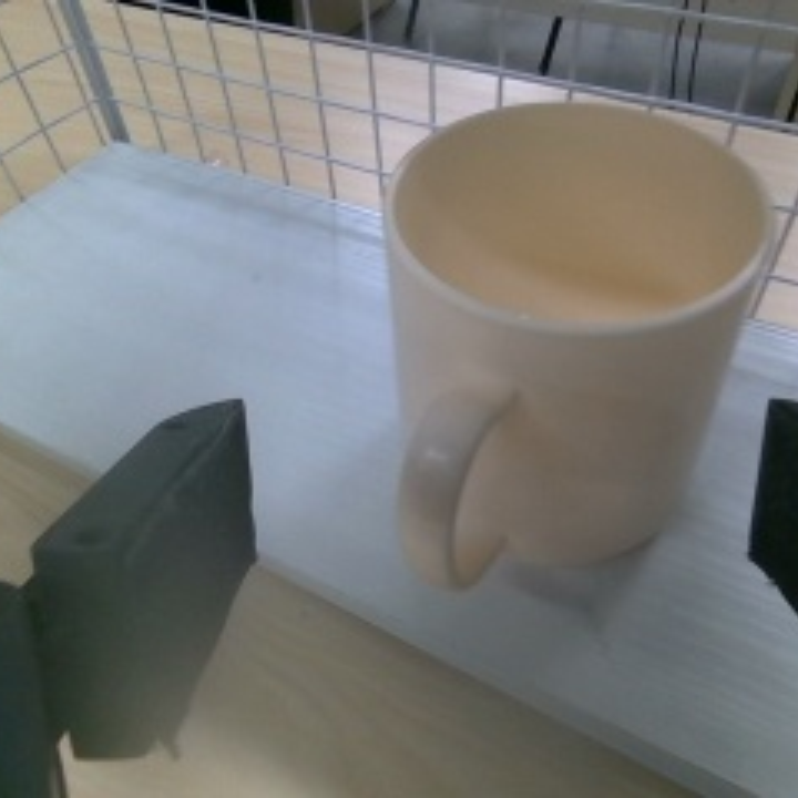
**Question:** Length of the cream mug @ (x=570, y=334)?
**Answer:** 11.5 cm

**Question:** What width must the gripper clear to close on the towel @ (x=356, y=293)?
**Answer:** I can't find the towel in this picture.

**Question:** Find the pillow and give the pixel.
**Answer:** This image doesn't seem to have a pillow in it.

